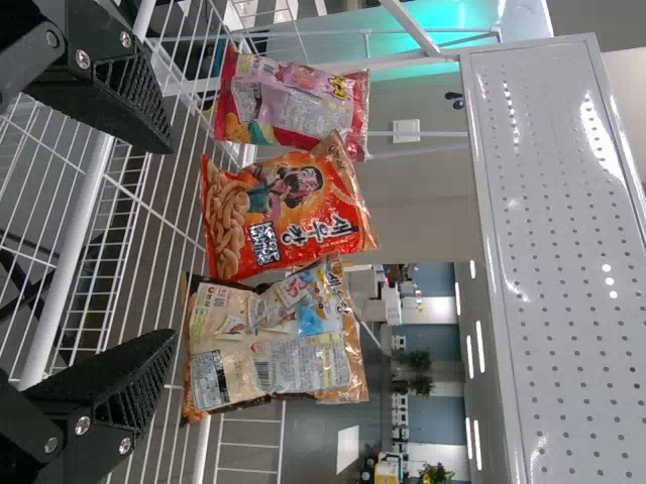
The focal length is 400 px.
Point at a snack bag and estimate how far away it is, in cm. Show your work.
Position in the image: (273, 103)
Edge pixels: (220, 91), (368, 115)
Apparent size = √((368 − 220)² + (115 − 91)²) = 150 px
Physical size ≈ 21.3 cm
Distance from the camera = focal length × physical size ÷ apparent size = 400 × 21.3 ÷ 150 = 56.8 cm
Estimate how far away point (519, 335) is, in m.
0.443
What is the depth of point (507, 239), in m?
0.488
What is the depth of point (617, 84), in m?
1.668
